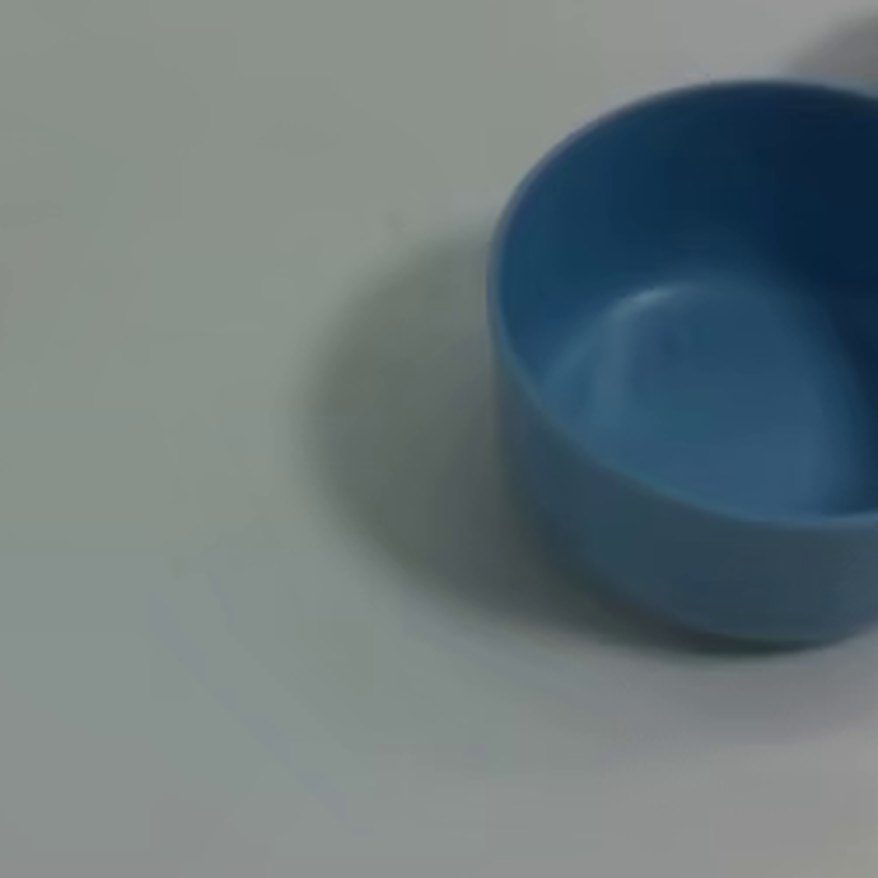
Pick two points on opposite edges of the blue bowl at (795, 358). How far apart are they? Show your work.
True size ≈ 11.8 cm
Edges: (794, 82), (794, 648)
Apparent size = 648 - 82 = 566 px
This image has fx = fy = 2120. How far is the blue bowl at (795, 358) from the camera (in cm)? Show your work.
Distance = focal length · true size / apparent size = 2120 · 11.8 / 566 = 44.2 cm
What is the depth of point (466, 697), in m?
0.424
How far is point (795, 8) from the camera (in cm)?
55.1
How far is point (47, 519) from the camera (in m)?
0.459
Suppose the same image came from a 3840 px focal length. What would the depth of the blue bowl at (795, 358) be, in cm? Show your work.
Distance = focal length · true size / apparent size = 3840 · 11.8 / 566 = 80.1 cm
